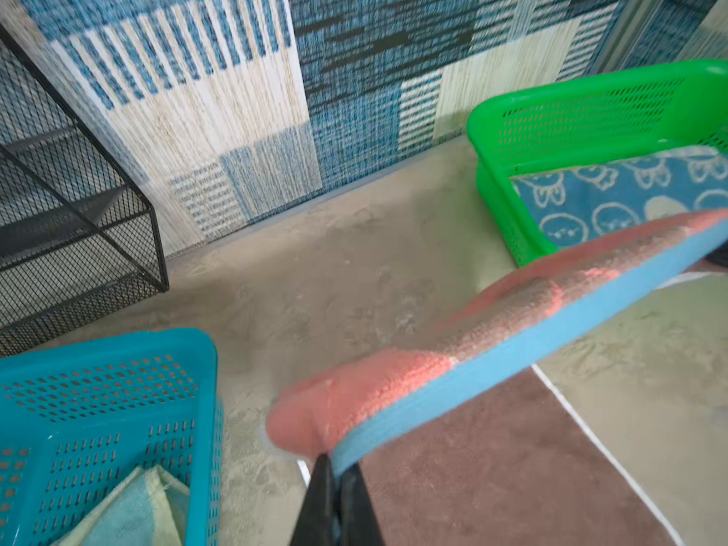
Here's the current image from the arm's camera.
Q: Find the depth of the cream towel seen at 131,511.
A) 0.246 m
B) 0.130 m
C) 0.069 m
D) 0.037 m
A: A
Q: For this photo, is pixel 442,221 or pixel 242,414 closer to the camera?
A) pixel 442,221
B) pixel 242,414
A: B
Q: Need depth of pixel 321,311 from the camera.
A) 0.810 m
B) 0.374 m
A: B
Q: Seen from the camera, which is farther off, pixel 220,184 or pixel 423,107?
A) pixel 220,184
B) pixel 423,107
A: B
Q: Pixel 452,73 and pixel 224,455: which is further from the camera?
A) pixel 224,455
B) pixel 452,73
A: B
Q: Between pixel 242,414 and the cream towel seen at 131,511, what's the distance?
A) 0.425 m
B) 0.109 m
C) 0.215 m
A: B
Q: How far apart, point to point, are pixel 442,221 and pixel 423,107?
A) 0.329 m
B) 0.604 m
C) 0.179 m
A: C
